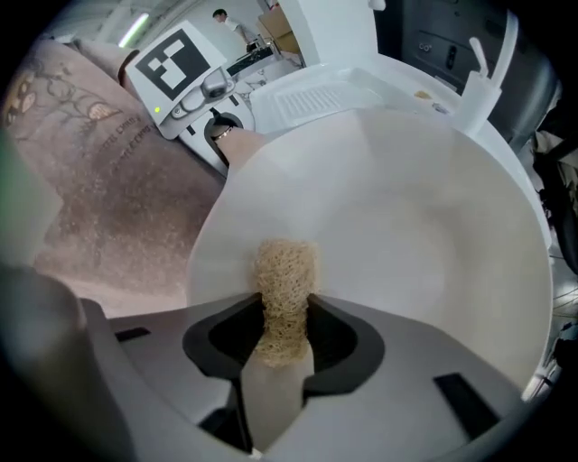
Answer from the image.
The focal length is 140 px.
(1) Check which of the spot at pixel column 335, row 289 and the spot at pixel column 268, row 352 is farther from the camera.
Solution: The spot at pixel column 335, row 289
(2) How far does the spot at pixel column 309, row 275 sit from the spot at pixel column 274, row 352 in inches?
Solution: Approximately 2.8 inches
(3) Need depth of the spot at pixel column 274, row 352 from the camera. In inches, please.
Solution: Approximately 3.3 inches
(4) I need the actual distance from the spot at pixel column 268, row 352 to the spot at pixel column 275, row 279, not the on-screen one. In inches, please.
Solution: Approximately 2.6 inches
